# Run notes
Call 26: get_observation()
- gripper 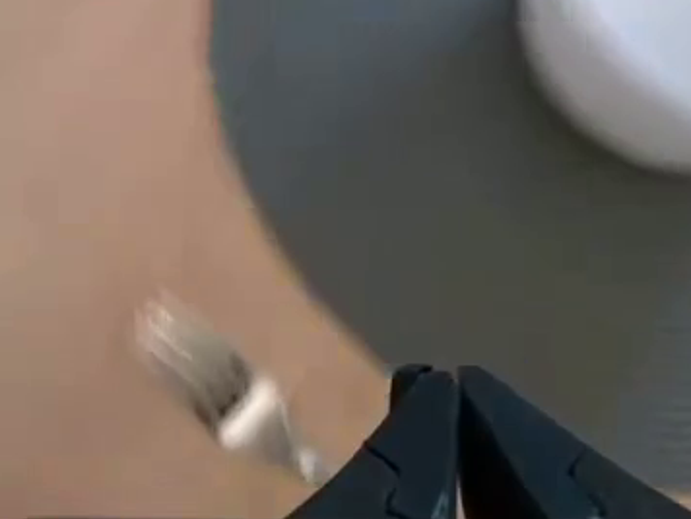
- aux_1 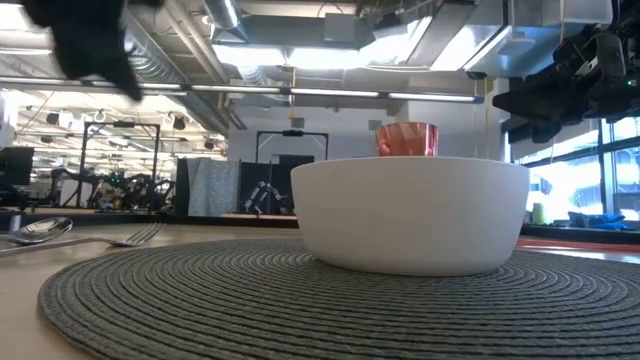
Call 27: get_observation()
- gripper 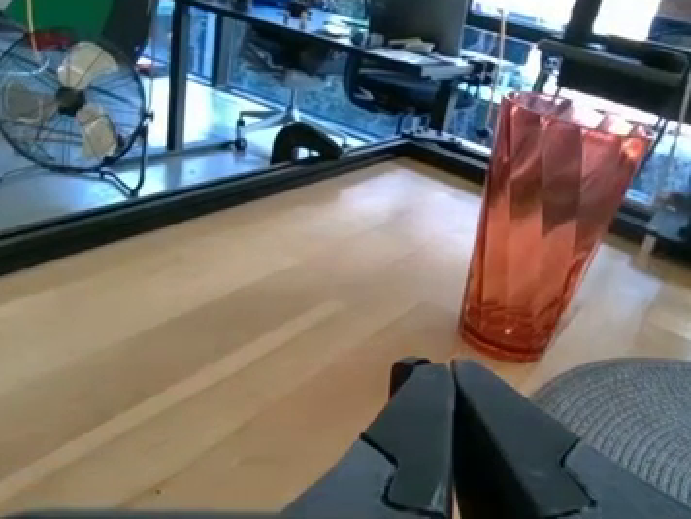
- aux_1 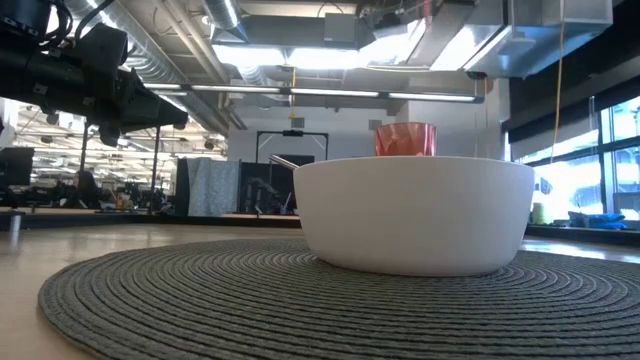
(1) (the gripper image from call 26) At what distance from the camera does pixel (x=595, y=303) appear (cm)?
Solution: 24.2 centimeters
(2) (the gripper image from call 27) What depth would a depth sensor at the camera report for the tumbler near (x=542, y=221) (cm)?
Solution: 37.8 centimeters
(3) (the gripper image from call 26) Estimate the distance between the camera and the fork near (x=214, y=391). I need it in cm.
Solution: 22.0 centimeters
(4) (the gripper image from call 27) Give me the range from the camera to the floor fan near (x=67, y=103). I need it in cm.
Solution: 285.9 centimeters
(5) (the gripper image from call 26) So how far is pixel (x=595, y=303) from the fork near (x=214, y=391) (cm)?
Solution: 14.8 centimeters
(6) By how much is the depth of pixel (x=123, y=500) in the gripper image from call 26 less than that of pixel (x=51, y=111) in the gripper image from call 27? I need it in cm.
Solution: 264.6 centimeters
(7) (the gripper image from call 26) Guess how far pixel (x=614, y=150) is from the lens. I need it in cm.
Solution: 25.7 centimeters
